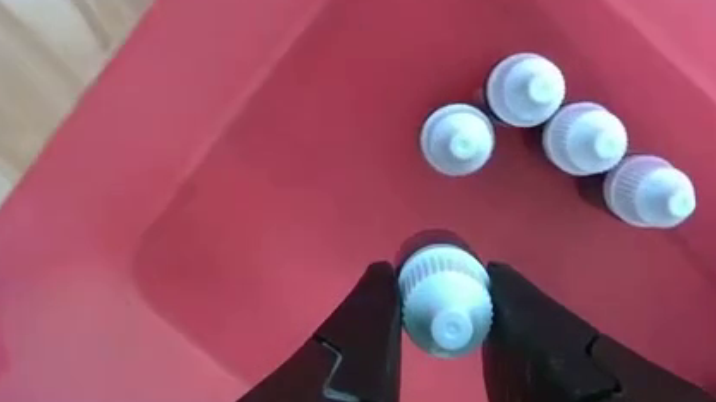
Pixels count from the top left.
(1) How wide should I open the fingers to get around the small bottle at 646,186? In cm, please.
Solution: Best guess: 2.2 cm.
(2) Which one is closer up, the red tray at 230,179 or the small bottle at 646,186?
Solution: Looks like the small bottle.
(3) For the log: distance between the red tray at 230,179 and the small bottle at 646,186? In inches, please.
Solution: Around 4.7 in, point to point.
